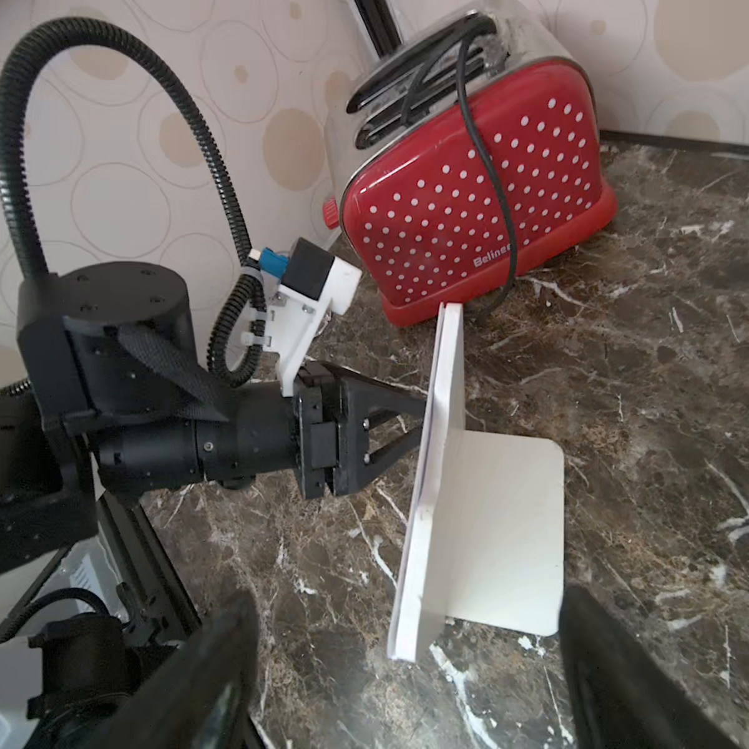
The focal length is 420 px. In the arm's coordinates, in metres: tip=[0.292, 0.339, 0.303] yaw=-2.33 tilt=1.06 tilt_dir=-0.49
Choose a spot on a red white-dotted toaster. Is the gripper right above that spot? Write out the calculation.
Red white-dotted toaster: pixel (416, 209)
Where the gripper would land: (568, 634)
Offset right in the image ≈ -0.060 m
Offset up in the image ≈ 0.310 m
Image right, in the arm's axes = (cos(yaw), sin(yaw)) = (cos(-2.33), sin(-2.33)) = (-0.688, -0.725)
Image up, in the arm's axes = (-sin(yaw), cos(yaw)) = (0.725, -0.688)
Move = offset right · image right + offset up · image up = -0.060 · (-0.688, -0.725) + 0.310 · (0.725, -0.688) = (0.266, -0.170) m
Target = tip + move = (0.292, 0.339) + (0.266, -0.170) = (0.558, 0.169) m
Length of the move = √(0.266² + (-0.170)²) = 0.316 m
Lined up (within 0.02 m)? 0.316 ≥ 0.02, so no
